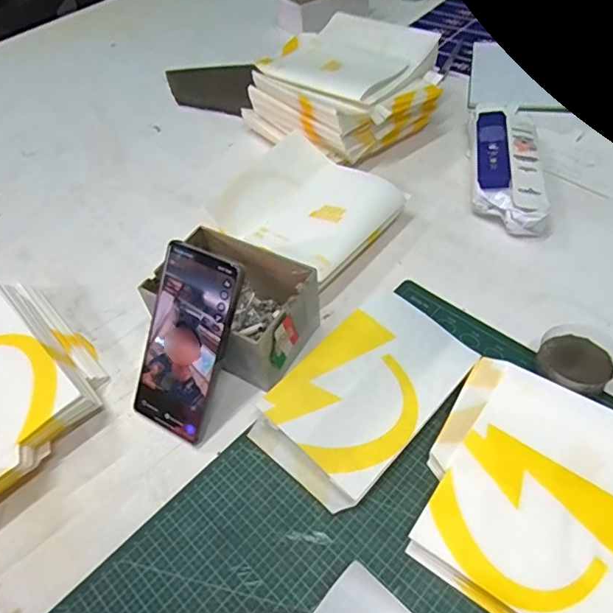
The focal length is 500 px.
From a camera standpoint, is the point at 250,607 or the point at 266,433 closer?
the point at 250,607

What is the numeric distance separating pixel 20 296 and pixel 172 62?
57.8 cm

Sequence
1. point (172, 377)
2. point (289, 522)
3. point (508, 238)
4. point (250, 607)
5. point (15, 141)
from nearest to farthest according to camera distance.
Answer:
point (250, 607) < point (289, 522) < point (172, 377) < point (508, 238) < point (15, 141)

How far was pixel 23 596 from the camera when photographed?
1.223 ft

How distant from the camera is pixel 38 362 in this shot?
1.463 feet

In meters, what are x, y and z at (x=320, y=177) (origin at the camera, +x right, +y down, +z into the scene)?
(0.018, -0.158, 0.610)

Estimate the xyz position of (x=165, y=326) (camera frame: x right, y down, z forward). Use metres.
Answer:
(-0.123, 0.017, 0.434)

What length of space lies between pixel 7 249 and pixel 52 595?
428 millimetres

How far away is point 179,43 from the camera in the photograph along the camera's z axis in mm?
935

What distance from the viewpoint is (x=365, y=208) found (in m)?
0.566

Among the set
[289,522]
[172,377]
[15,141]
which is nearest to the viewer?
[289,522]

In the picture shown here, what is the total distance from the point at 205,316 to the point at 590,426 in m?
0.323

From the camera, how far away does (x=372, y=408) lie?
16.48 inches

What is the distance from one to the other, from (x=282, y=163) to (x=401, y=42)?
0.897 feet

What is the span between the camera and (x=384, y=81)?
65.6 cm

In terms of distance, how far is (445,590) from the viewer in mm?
351

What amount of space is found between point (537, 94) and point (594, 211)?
0.285 meters

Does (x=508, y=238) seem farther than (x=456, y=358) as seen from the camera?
Yes

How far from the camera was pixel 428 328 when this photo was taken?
0.469 m

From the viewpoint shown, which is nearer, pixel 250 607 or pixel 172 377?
pixel 250 607

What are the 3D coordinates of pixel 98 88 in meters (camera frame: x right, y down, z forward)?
(-0.377, -0.395, 0.906)

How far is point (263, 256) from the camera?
0.480m

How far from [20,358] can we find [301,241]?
0.970 feet
